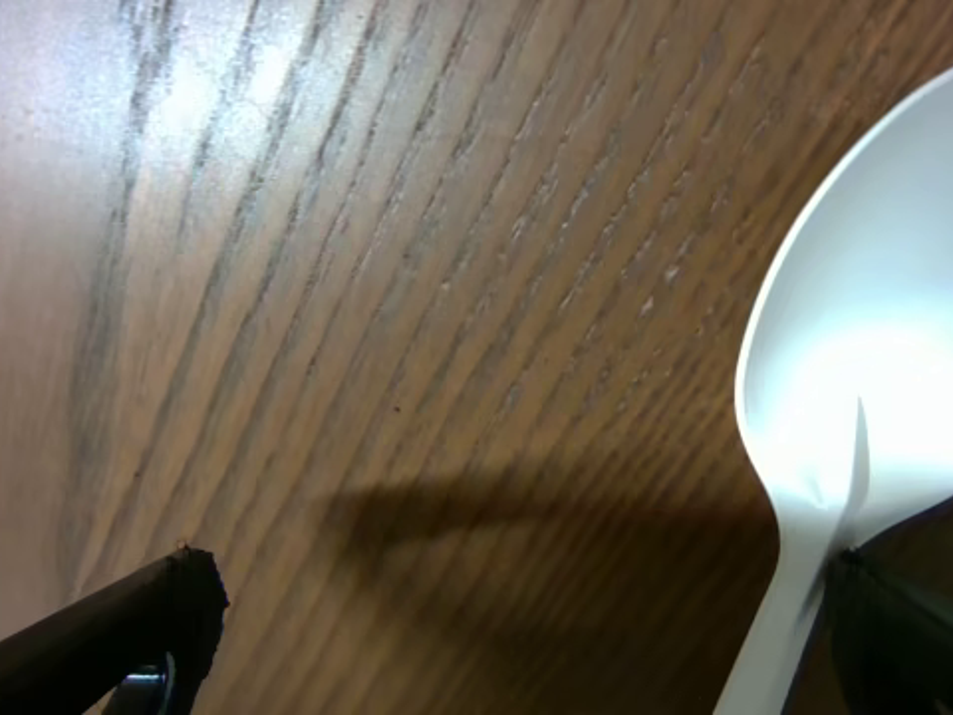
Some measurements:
Query: Does the end effector need a leftward or rightward shift to align with the white utensil handle?
Result: Right.
Query: How should the TCP move, along its own three axes, to reach the white spoon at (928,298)?
Result: 5.8 centimeters right, then 4.1 centimeters up, then 1.3 centimeters forward.
Query: If I want the jaws centered on the white utensil handle vertically in the wrist view, how far up or down do I go?
Result: 0.9 centimeters down.
Query: What distance separates the white utensil handle from the camera?
Result: ~10.3 centimeters.
